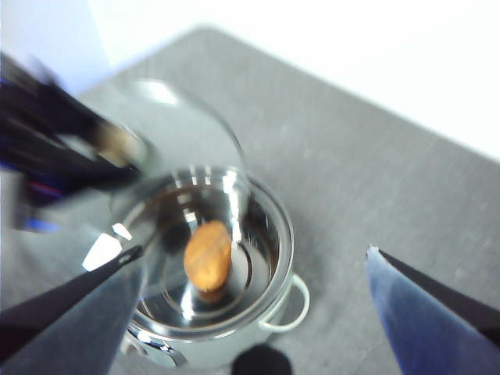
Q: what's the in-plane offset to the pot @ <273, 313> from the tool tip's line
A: 21 mm to the right and 210 mm down
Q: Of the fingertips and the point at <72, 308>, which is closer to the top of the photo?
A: the fingertips
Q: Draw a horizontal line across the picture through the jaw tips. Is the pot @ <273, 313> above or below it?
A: below
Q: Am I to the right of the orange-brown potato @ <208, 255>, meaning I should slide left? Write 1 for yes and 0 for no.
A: 1
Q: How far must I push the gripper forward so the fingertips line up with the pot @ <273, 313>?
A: 209 mm
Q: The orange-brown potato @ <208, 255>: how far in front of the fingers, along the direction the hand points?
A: 284 mm
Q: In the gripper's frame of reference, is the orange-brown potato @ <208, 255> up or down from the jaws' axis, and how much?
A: 180 mm down
